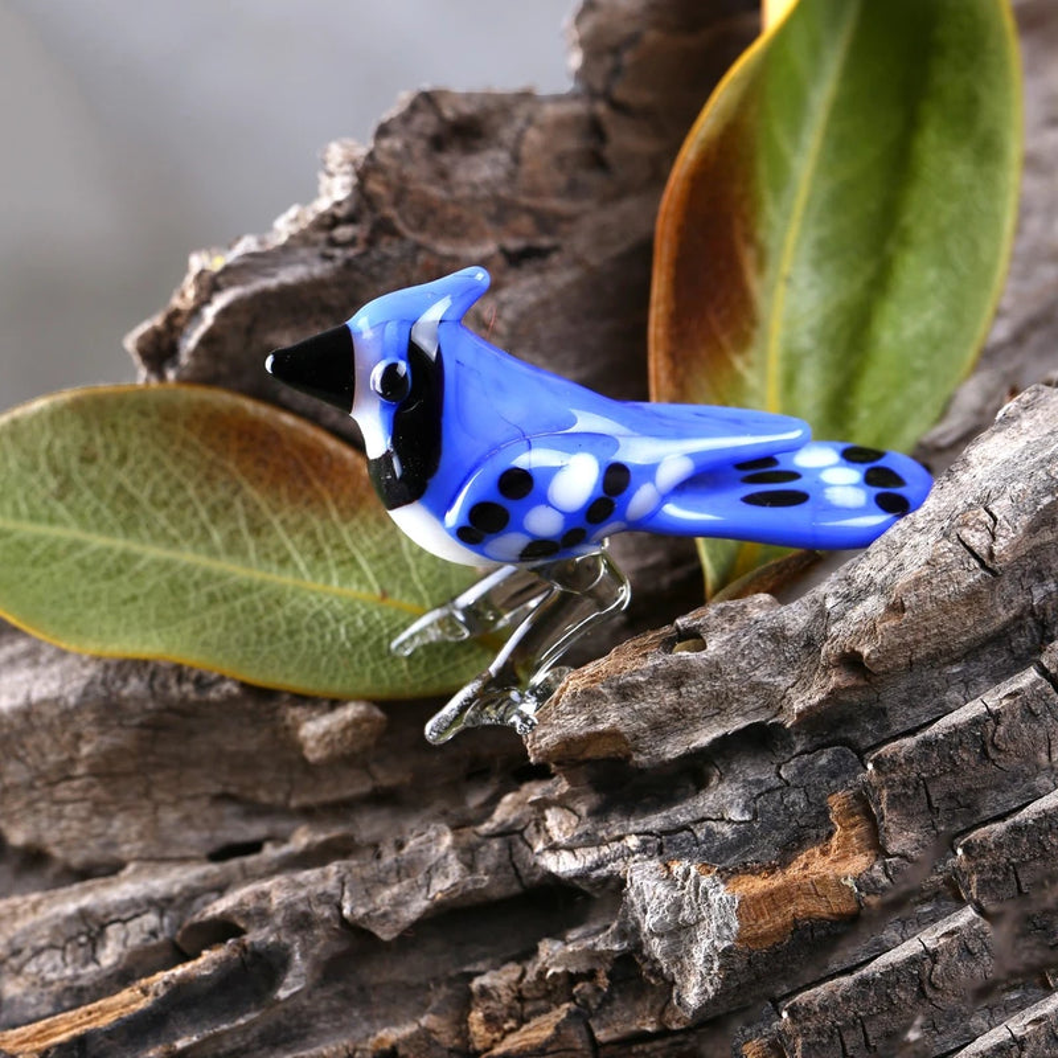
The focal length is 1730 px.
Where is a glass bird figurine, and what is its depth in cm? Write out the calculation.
Position in the image: (562, 479)
Endpoints: (271, 373), (874, 537)
Span in pixels = √((874 - 271)² + (537 - 373)²) = 625 px
Physical span ≈ 4.8 cm
Depth = focal length · physical span / span in pixels = 1730 · 4.8 / 625 = 13.3 cm
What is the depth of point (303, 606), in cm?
15.1
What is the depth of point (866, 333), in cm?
16.0
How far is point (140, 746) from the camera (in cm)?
15.5
